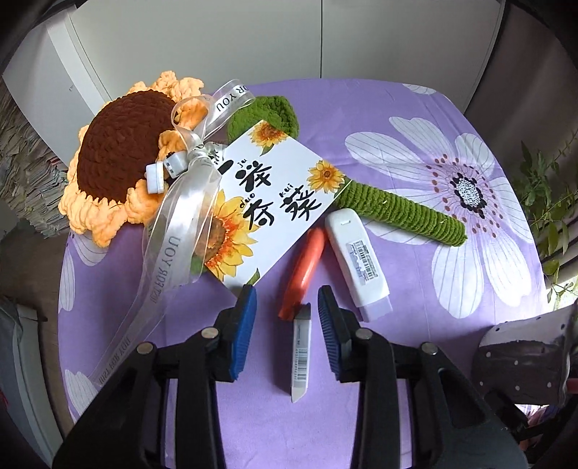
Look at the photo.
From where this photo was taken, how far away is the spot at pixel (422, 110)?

225 mm

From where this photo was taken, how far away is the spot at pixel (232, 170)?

148 mm

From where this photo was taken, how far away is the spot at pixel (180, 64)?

323 mm

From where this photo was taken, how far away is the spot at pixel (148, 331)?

135 mm

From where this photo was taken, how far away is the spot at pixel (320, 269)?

151 mm

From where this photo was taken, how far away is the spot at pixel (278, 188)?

144 mm

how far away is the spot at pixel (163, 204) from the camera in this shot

106 mm

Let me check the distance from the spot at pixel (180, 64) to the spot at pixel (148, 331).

496 mm

